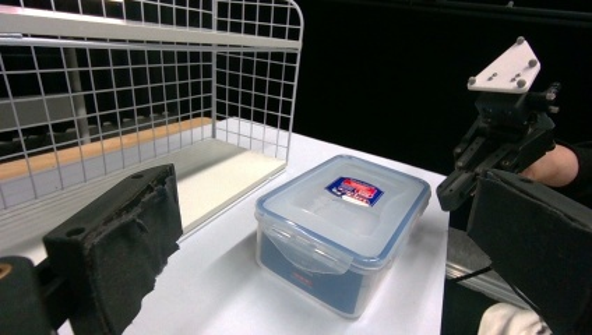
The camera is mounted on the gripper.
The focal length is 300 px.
<question>Tell me how wide the container is.
[1] 6.2 cm [2] 1.6 cm [3] 12.3 cm [4] 3.2 cm</question>
<answer>[3] 12.3 cm</answer>
<question>Find the distance between the container and the camera.
[1] 3.2 cm [2] 12.9 cm [3] 25.7 cm [4] 6.5 cm</question>
<answer>[3] 25.7 cm</answer>
